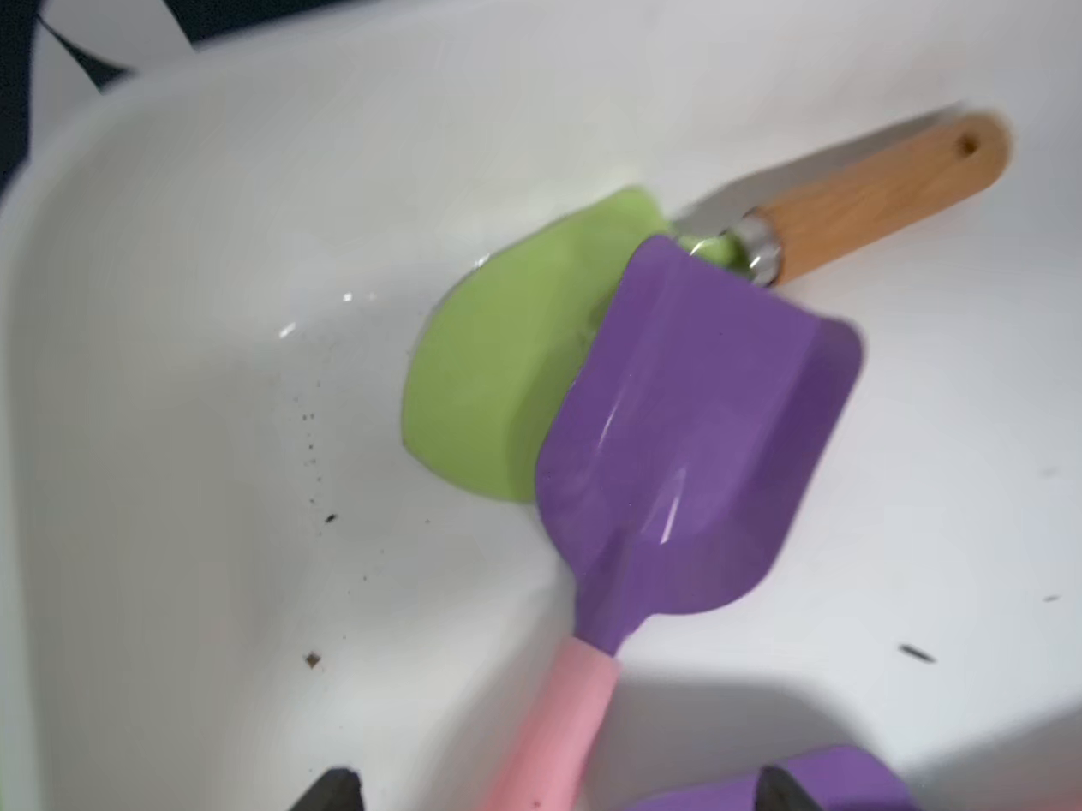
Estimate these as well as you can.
The width of the wooden handle at pixel (850, 209) is 2.1 centimetres.
From one end to the other, the wooden handle at pixel (850, 209) is roughly 6.9 centimetres.
The camera sees the wooden handle at pixel (850, 209) at a depth of 15.9 centimetres.
The distance between the camera and the purple shovel at pixel (708, 395) comes out to 14.0 centimetres.
